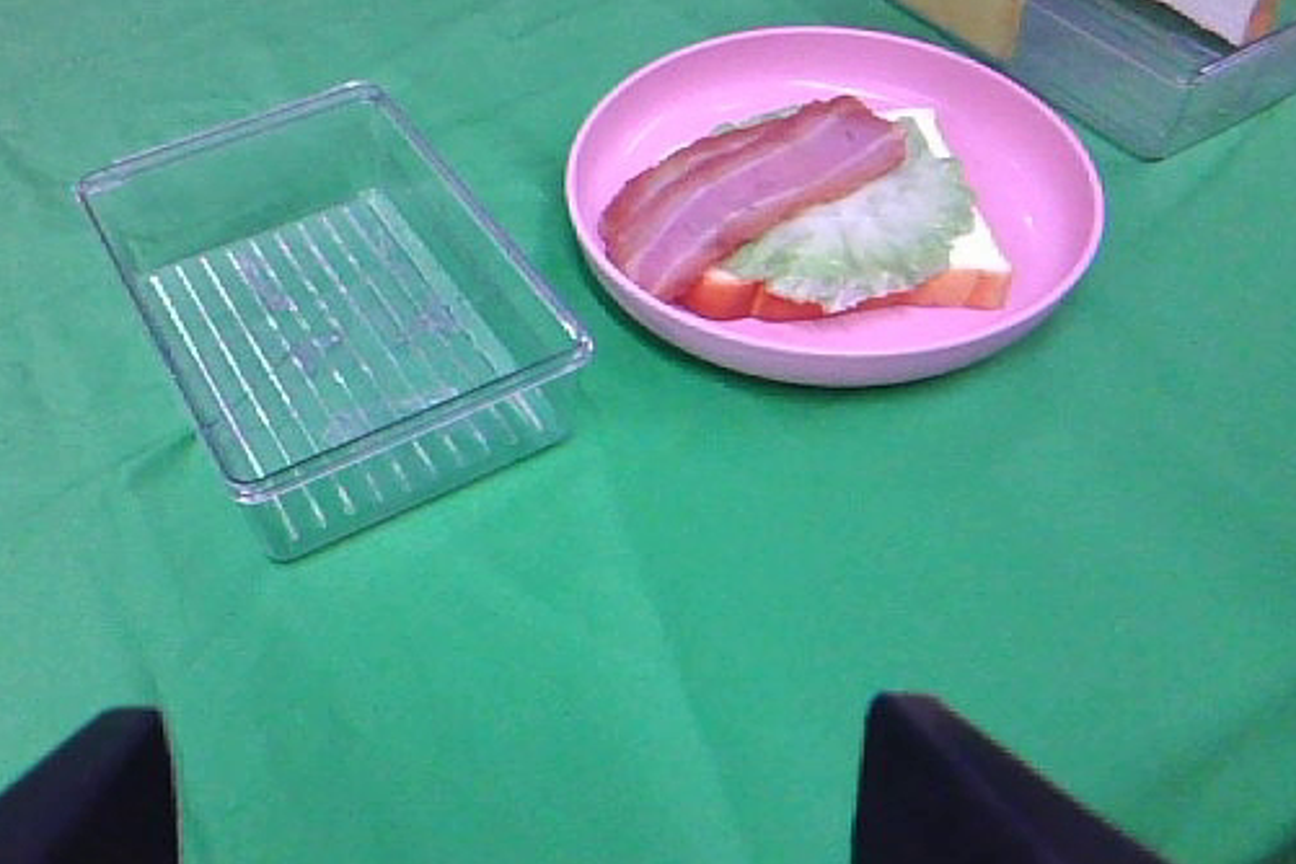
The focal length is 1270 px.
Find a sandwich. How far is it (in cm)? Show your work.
Pixel: (829, 208)
Endpoints: (600, 224), (974, 197)
Apparent size = sqrt((974 - 600)**2 + (224 - 197)**2) = 375 px
Physical size ~ 14.8 cm
Depth = focal length * physical size / apparent size = 1270 * 14.8 / 375 = 50.1 cm
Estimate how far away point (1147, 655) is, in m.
0.403
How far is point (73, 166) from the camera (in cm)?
59.5
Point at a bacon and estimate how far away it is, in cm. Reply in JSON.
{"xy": [735, 182], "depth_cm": 51.1}
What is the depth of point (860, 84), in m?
0.580
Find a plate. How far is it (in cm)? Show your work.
Pixel: (1028, 164)
Endpoints: (570, 205), (1103, 205)
Apparent size = 1103 - 570 = 533 px
Physical size ~ 20.7 cm
Depth = focal length * physical size / apparent size = 1270 * 20.7 / 533 = 49.3 cm
